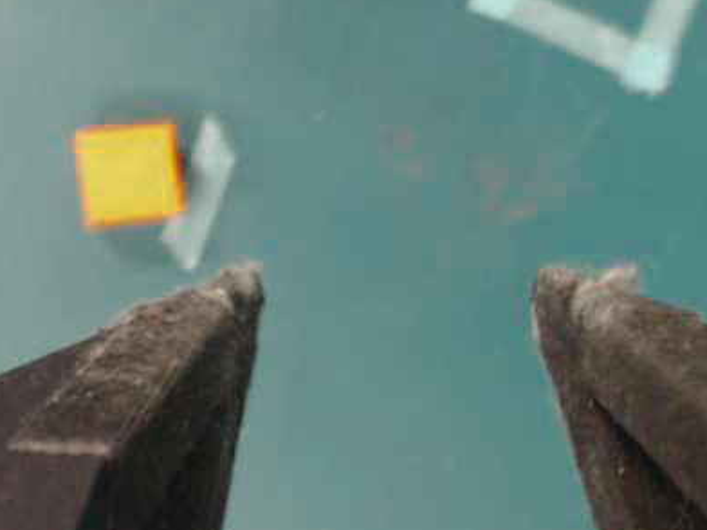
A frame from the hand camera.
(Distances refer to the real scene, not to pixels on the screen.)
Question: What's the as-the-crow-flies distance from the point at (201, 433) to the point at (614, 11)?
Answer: Approximately 26.9 centimetres.

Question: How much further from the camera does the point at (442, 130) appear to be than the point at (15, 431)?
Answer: Approximately 25.6 centimetres.

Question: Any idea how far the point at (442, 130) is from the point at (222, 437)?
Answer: Approximately 22.2 centimetres.

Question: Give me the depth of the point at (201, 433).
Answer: Approximately 13.2 centimetres.

